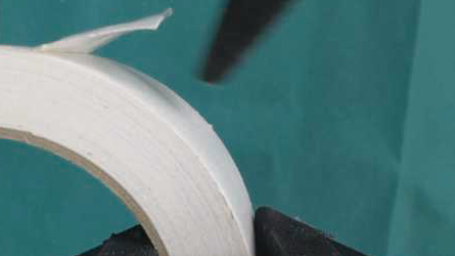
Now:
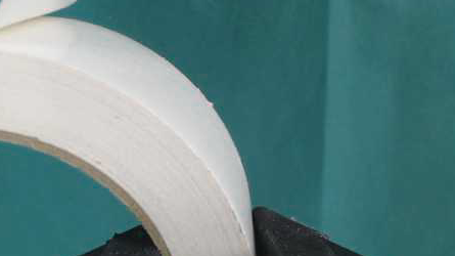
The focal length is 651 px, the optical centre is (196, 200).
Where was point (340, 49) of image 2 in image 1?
[396, 247]
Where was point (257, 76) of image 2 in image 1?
out of view
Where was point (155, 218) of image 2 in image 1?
moved
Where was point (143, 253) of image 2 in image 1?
on the gripper
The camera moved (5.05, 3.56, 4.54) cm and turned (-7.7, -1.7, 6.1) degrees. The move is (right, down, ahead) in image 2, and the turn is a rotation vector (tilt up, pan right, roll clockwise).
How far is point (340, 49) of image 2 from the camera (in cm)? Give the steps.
Match in image 1: (396, 247)
Lens distortion: small
Without the rotation = (396, 247) rotated by (7.7, 1.7, -6.1) degrees = (417, 137)
Parallax in y = 137 − 49 = 88 px
Pixels from centre = 137 − 200 = -63 px
Depth = (focal length × move down − pixels from centre × move ahead) ÷ parallax = (651 × 3.56 − (-63) × 4.54) ÷ 88 = (2317.56 − (-286.02)) ÷ 88 = 2603.58 ÷ 88 = 29.6 cm
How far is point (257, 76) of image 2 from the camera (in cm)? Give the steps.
Match in image 1: out of view, so can't triangulate
Estimated depth ≈ 30.0 cm
